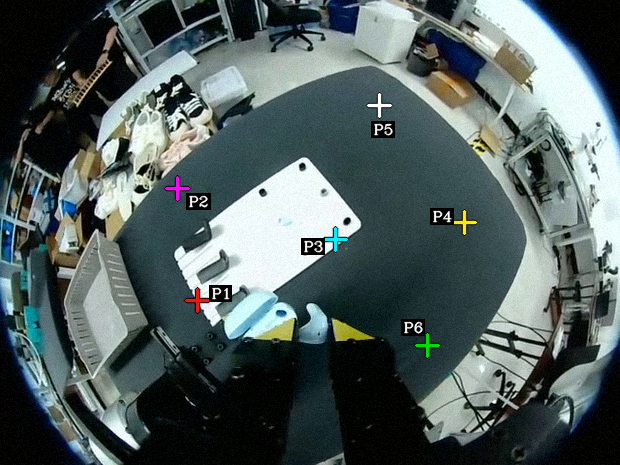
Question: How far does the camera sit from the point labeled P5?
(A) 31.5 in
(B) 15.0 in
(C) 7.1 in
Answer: (B)

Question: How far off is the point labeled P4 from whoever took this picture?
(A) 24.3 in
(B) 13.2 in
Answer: (B)

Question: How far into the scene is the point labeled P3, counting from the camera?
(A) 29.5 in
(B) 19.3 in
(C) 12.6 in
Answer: (C)

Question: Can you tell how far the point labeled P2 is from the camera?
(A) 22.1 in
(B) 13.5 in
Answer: (B)

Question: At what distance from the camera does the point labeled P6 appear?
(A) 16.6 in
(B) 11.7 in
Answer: (B)

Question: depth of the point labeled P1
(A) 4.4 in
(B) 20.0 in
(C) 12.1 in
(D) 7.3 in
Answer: (C)

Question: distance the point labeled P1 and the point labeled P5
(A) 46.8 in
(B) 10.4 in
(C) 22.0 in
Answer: (C)

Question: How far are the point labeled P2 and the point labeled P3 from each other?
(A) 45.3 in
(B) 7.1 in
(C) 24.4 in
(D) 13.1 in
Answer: (D)

